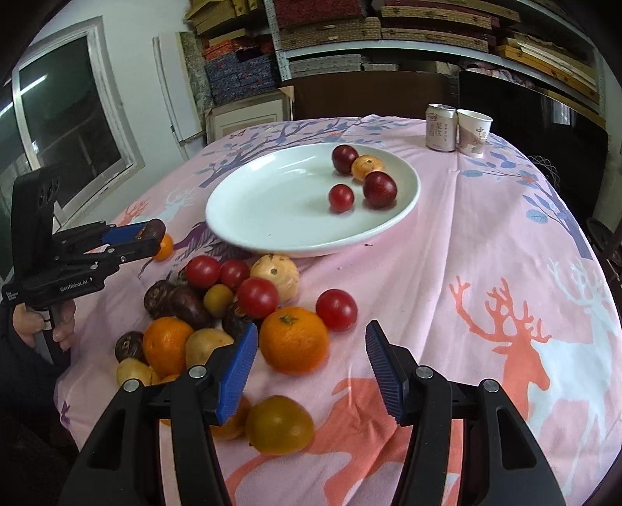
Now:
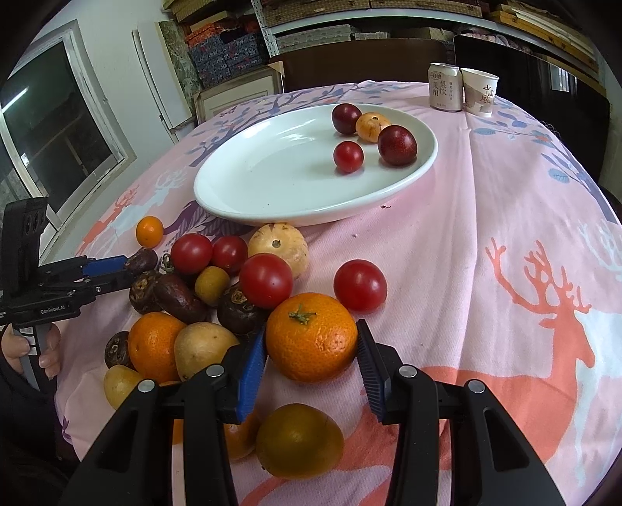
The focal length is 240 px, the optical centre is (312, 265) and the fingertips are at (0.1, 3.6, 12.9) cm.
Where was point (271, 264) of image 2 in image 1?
[263, 285]
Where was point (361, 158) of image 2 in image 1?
[352, 199]
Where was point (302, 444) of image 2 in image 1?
[283, 428]
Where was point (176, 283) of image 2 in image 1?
[189, 295]
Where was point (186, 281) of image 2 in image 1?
[197, 294]
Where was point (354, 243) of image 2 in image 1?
[338, 275]
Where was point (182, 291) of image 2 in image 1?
[193, 302]
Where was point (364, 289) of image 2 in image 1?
[339, 312]
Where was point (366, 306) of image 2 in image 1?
[339, 326]
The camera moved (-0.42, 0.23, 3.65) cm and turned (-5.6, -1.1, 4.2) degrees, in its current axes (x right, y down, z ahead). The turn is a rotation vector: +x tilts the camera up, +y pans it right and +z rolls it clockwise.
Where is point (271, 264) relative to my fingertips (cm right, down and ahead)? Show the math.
In image 1: (263, 285)
Lens distortion: small
Without the rotation = (263, 285) rotated by (5.6, 1.1, -4.2) degrees = (269, 265)
Parallax in x = 269 - 271 = -2 px, too small to triangulate
Depth ≈ 12.0 cm
Right of the camera = (x - centre x) * depth / focal length = (271 - 312) * 12.0 / 240 = -2.0 cm
Down from the camera = (y - centre y) * depth / focal length = (264 - 265) * 12.0 / 240 = -0.1 cm
Offset = (right, down, depth) - fingertips = (-2.0, -0.1, 12.0) - (0.1, 3.6, 12.9) = (-2.1, -3.7, -0.9) cm
Between the fingers? no
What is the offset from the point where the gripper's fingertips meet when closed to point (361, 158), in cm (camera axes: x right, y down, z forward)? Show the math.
In image 1: (352, 199)
Lens distortion: too large to triangulate
Depth ≈ 20.1 cm
Right of the camera ≈ 4.5 cm
Down from the camera ≈ -9.8 cm
Offset = (right, down, depth) - fingertips = (4.5, -9.8, 20.1) - (0.1, 3.6, 12.9) = (4.4, -13.4, 7.2) cm
Between the fingers? no
